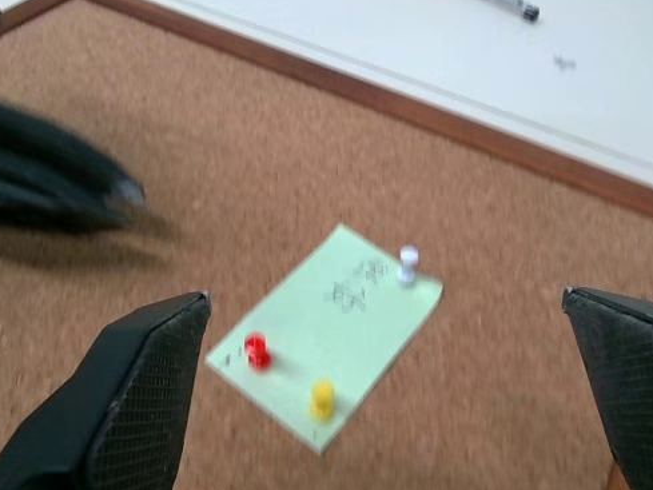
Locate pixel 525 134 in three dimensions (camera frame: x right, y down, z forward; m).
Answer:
(0.103, -0.057, 0.271)

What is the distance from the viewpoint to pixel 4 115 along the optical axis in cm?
18.7

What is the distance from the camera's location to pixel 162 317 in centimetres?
8.4

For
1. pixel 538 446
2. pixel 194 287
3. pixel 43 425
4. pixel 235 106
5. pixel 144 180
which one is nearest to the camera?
pixel 43 425

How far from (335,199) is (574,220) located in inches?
3.92

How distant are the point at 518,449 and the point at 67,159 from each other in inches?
6.98

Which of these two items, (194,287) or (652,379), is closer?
(652,379)

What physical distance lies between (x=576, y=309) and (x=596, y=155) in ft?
0.635

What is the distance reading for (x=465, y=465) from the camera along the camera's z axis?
15.3 centimetres

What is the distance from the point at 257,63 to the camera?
28.0 centimetres

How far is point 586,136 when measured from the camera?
0.885 ft

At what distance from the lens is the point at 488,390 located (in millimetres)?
169

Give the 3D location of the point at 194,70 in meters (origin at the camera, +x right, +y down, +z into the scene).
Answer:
(-0.069, -0.091, 0.277)

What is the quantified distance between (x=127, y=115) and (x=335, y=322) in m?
0.150

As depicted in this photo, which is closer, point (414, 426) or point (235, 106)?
point (414, 426)

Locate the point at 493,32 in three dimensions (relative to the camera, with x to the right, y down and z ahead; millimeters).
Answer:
(107, -136, 336)

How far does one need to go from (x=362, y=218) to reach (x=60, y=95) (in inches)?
6.54

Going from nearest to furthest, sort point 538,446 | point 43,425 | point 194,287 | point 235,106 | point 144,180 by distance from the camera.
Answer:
point 43,425
point 538,446
point 194,287
point 144,180
point 235,106

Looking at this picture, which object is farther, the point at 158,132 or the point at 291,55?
the point at 291,55

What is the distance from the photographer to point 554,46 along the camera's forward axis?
0.327 meters

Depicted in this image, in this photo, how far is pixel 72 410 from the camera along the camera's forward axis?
63 millimetres

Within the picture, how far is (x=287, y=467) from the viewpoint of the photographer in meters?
0.153

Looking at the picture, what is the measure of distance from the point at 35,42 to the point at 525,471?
316 millimetres
